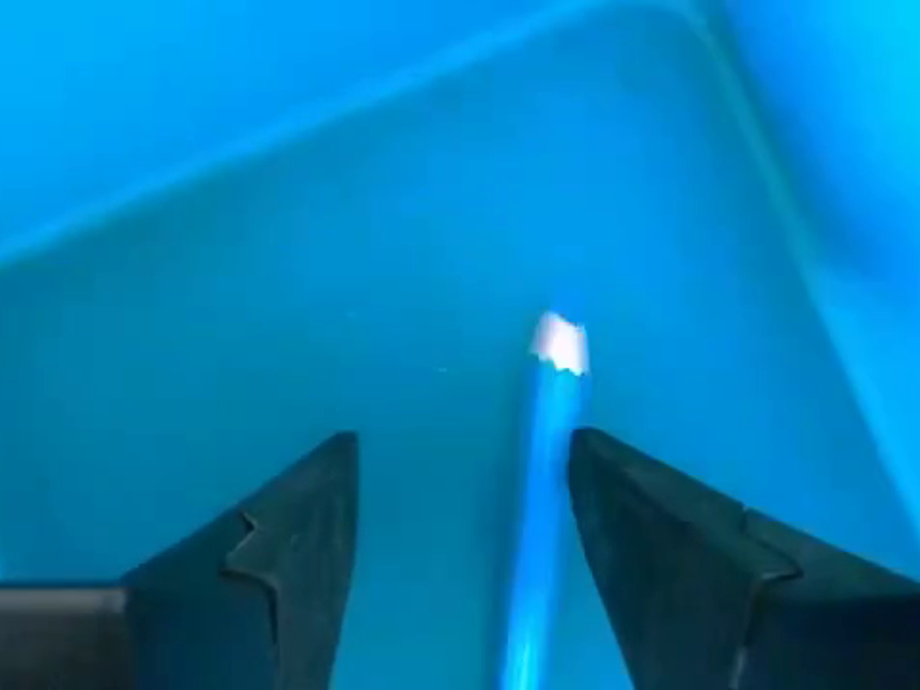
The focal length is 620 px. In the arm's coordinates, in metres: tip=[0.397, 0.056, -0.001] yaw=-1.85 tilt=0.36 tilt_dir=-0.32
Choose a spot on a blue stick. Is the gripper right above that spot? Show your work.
Blue stick: at (541, 501)
Spot straight below the gripper: (459, 448)
Error right in the picture ≈ 0.015 m
Error up in the picture ≈ -0.009 m
Picture right, in the arm's axes = (cos(yaw), sin(yaw)) = (cos(-1.85), sin(-1.85)) = (-0.276, -0.961)
Picture up, in the arm's axes = (-sin(yaw), cos(yaw)) = (0.961, -0.276)
Move = error right × picture right + error up × picture up = 0.015 × (-0.276, -0.961) + (-0.009) × (0.961, -0.276) = (-0.013, -0.012) m
Goal = tip + move = (0.397, 0.056) + (-0.013, -0.012) = (0.384, 0.044) m
Distance to move = √((-0.013)² + (-0.012)²) = 0.018 m
Lined up (within 0.02 m)? 0.018 < 0.02, so yes
